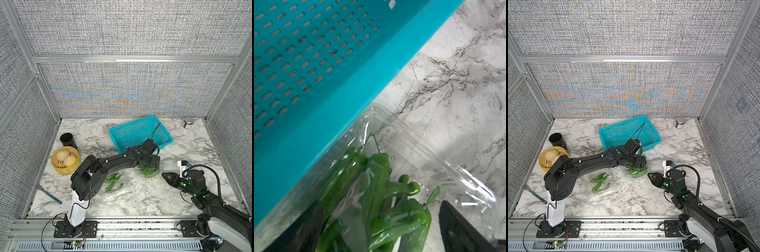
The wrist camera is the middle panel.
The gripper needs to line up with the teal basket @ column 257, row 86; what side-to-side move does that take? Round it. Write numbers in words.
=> Left: ten centimetres
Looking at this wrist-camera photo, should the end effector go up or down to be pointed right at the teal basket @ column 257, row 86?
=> Up
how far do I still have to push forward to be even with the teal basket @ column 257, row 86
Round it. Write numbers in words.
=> Six centimetres
